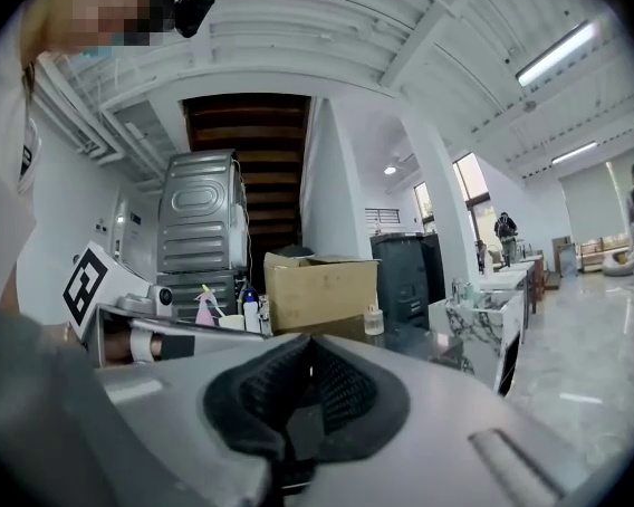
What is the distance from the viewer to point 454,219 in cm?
115.2

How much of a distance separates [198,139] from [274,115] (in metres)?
0.82

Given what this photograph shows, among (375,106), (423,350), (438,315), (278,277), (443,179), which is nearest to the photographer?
(423,350)

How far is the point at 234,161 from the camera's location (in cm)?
105.8

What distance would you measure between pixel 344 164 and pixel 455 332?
51.08 inches

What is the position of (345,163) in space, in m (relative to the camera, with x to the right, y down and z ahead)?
(0.215, -0.672, 1.163)

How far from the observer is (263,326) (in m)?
0.63

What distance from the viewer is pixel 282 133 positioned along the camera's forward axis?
5.113 ft

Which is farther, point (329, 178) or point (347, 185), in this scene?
point (329, 178)

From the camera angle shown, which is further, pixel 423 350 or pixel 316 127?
pixel 316 127

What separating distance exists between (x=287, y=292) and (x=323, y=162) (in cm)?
140.1

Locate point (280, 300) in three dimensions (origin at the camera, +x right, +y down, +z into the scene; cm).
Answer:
(-15.9, 20.9, 71.6)

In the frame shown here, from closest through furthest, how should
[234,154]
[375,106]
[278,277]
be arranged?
[278,277], [234,154], [375,106]

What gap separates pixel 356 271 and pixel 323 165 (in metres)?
1.28

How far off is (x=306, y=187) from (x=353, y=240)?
60.18 inches

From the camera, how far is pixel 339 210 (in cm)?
132.3

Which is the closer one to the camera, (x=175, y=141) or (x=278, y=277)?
(x=278, y=277)

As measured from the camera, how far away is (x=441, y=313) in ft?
2.69

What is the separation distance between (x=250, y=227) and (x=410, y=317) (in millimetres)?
2293

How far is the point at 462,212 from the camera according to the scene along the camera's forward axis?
1.15 metres

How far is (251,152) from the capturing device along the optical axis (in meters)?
1.66

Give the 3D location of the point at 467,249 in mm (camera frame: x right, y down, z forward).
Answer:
(1212, -30, 1103)

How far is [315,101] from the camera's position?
1.35 meters
